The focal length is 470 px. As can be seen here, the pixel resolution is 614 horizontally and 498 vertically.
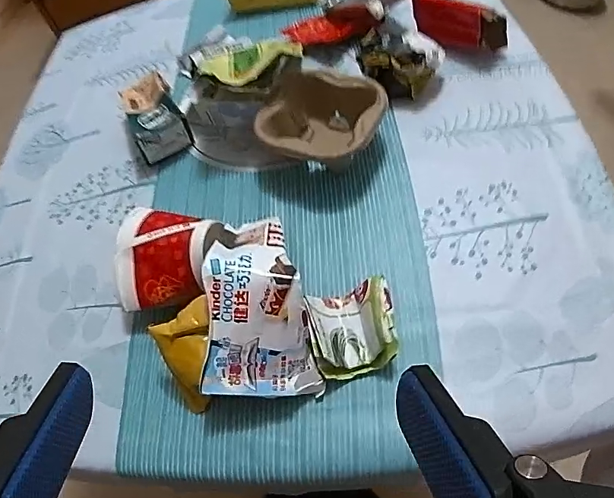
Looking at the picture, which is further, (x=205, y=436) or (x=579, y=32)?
(x=579, y=32)

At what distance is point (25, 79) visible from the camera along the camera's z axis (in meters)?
1.983

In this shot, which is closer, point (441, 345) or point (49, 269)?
point (441, 345)

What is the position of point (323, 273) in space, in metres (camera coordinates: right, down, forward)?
(0.012, 0.018, 0.349)

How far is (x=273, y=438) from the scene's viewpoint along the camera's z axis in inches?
11.40

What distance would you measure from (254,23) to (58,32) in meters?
1.547

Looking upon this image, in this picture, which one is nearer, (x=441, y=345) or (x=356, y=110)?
(x=441, y=345)

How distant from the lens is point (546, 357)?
287 millimetres

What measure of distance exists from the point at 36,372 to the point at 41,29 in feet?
9.105

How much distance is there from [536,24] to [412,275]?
1.673 meters

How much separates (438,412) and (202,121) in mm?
409

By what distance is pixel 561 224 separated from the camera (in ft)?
1.102

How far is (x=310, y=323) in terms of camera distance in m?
0.302

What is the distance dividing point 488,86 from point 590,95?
1.187 m

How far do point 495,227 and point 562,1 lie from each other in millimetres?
1773

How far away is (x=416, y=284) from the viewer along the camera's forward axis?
0.332 metres

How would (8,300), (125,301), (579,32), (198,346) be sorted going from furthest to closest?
(579,32)
(8,300)
(125,301)
(198,346)

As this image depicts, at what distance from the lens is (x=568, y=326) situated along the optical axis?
0.295 meters

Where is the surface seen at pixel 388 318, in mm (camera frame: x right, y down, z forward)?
(54, 45, 301)

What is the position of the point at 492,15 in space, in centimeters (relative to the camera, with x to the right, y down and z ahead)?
(19.4, -23.1, 40.3)

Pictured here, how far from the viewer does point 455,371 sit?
295 mm

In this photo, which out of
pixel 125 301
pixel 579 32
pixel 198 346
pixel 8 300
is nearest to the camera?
pixel 198 346

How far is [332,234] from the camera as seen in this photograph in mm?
365
